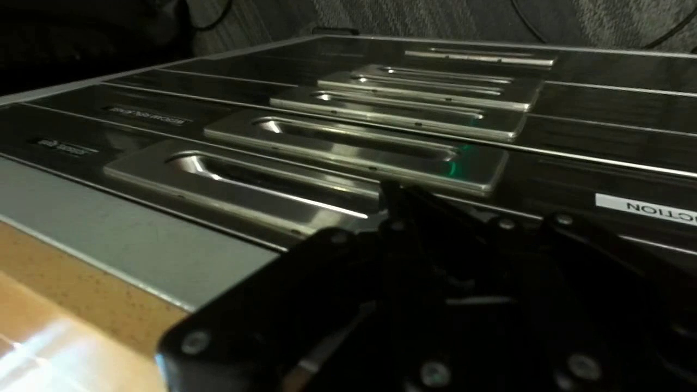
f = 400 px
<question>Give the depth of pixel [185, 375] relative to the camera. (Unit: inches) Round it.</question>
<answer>3 inches</answer>
